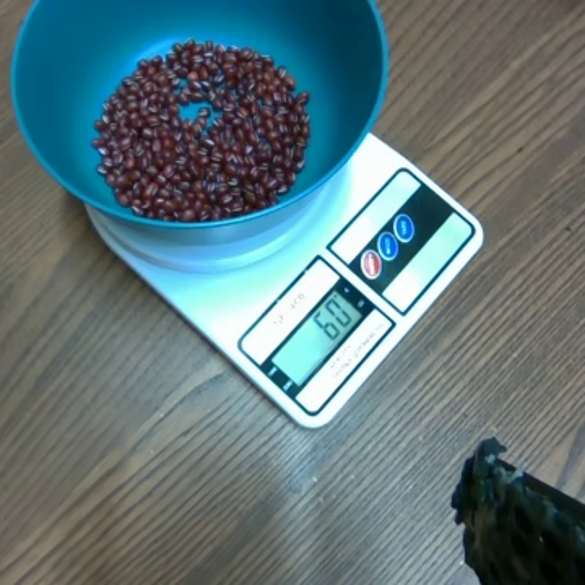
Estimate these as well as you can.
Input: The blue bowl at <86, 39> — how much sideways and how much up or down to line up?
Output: Left by 0.069 metres / up by 0.071 metres.
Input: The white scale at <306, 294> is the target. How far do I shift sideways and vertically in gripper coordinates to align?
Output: Right by 0.047 metres / down by 0.052 metres.
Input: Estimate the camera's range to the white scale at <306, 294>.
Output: 0.281 metres.
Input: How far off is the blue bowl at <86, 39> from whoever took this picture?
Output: 0.278 metres.
